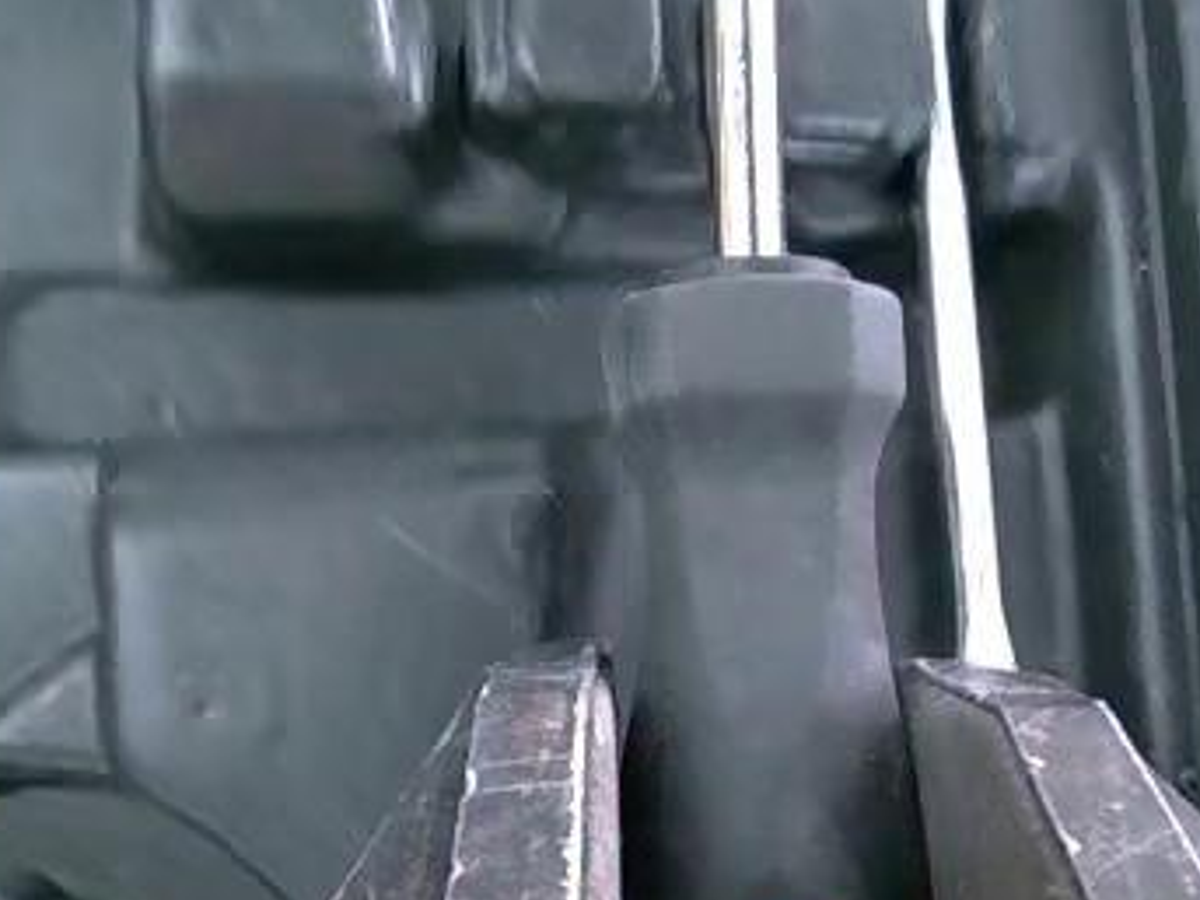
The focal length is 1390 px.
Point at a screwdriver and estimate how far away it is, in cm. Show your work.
Pixel: (760, 362)
Endpoints: (629, 484), (877, 471)
Span in the image = sqrt((877 - 629)^2 + (484 - 471)^2) = 248 px
Real span ≈ 1.6 cm
Depth = focal length * real span / span in the image = 1390 * 1.6 / 248 = 9.0 cm
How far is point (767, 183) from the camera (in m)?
0.106
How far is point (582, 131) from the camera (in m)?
0.104
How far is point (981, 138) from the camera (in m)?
0.126
